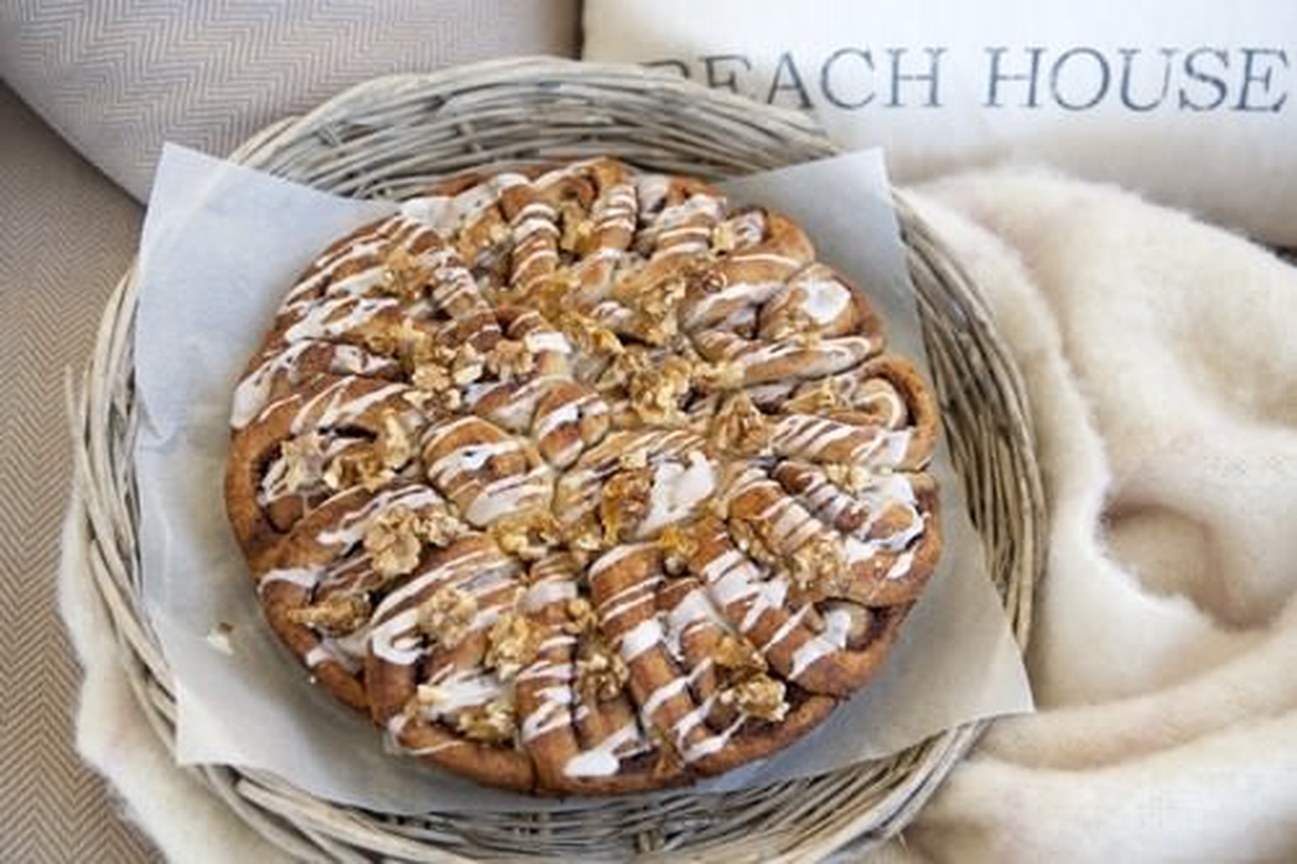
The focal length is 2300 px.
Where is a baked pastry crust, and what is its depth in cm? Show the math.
Pixel: (584, 481)
Endpoints: (237, 434), (937, 528)
Apparent size = √((937 − 237)² + (528 − 434)²) = 706 px
Actual size ≈ 26.3 cm
Distance = focal length × actual size ÷ apparent size = 2300 × 26.3 ÷ 706 = 85.7 cm
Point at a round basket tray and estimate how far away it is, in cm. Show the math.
Pixel: (652, 138)
Endpoints: (255, 138), (924, 792)
Apparent size = √((924 − 255)² + (792 − 138)²) = 936 px
Actual size ≈ 38.0 cm
Distance = focal length × actual size ÷ apparent size = 2300 × 38.0 ÷ 936 = 93.4 cm
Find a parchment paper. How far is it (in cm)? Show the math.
Pixel: (214, 590)
Endpoints: (136, 450), (999, 605)
Apparent size = √((999 − 136)² + (605 − 450)²) = 877 px
Actual size ≈ 33.9 cm
Distance = focal length × actual size ÷ apparent size = 2300 × 33.9 ÷ 877 = 88.9 cm
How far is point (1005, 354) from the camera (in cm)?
93.0
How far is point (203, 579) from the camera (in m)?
0.87
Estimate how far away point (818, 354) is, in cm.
89.1
